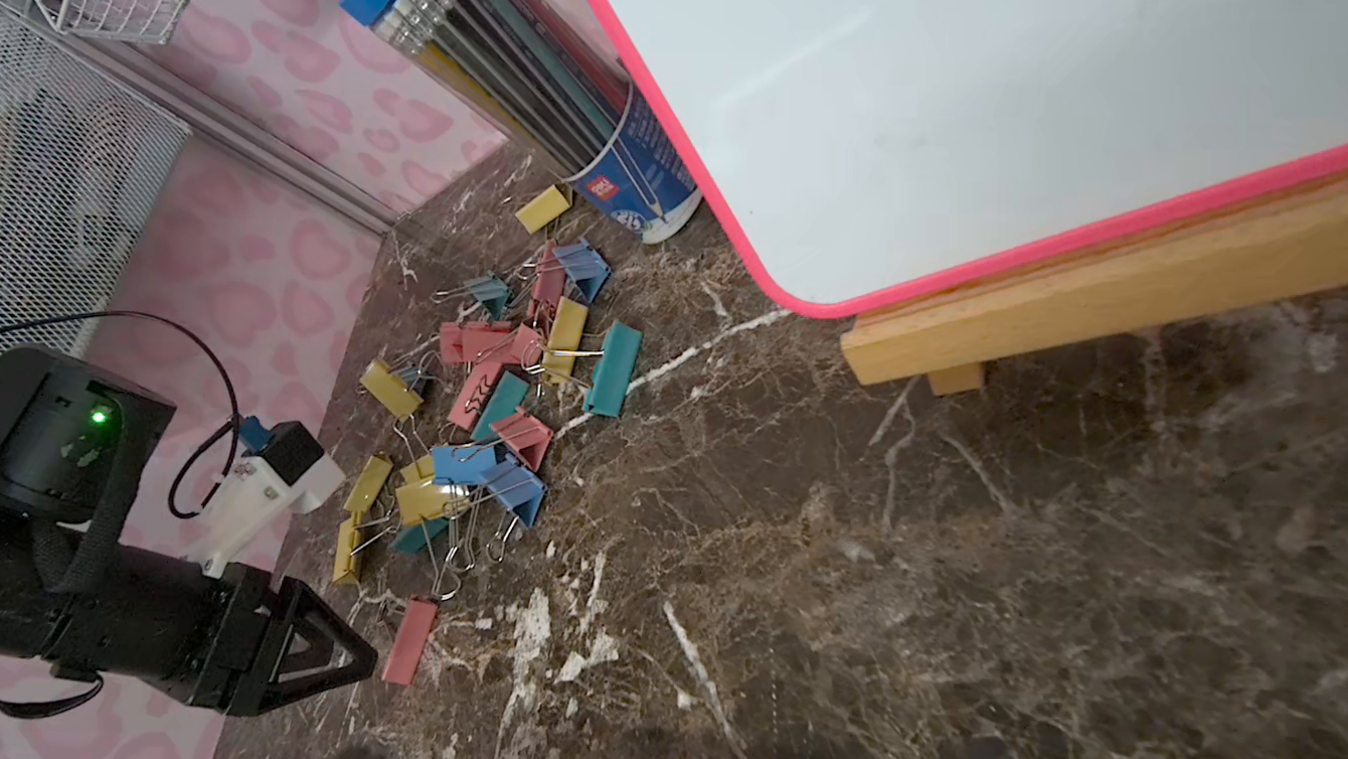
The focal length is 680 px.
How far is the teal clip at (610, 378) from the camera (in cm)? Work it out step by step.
Physical span ≈ 5.2 cm
Edge pixels: (599, 415), (628, 326)
Apparent span = √((628 - 599)² + (415 - 326)²) = 94 px
Distance from the camera = focal length × physical span / apparent span = 680 × 5.2 / 94 = 37.6 cm
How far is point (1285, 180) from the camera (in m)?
0.16
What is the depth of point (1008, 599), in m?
0.22
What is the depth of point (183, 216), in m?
0.75
